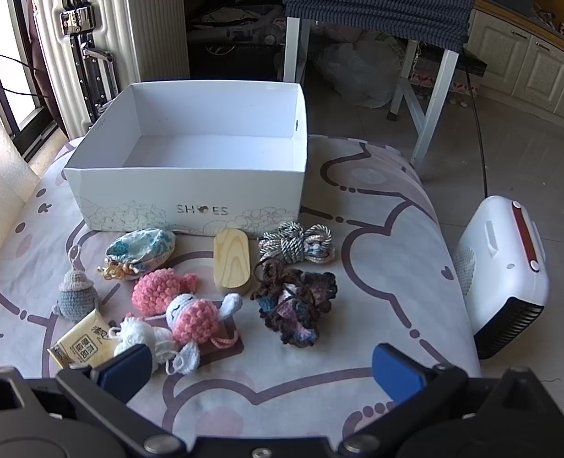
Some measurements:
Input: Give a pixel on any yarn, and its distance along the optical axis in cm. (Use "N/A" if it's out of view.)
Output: (x=297, y=306), 33.0 centimetres
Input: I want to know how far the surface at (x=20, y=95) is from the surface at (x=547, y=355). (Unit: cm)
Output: I get 128.4 centimetres.
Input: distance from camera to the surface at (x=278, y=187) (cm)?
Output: Close to 38.7 centimetres.
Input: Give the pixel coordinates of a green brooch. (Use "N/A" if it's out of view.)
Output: N/A
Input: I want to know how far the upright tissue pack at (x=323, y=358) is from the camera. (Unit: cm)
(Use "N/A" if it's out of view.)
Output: N/A
